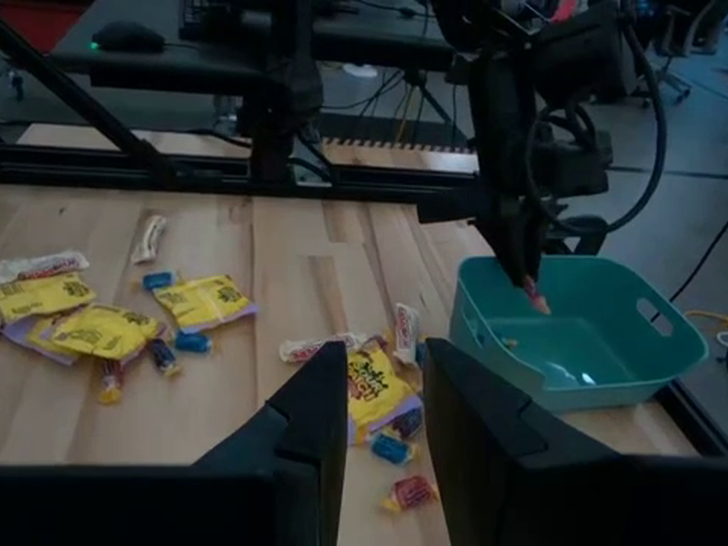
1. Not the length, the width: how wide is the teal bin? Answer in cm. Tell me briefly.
22.0 cm, roughly.
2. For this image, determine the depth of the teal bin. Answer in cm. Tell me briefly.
Roughly 50.5 cm.
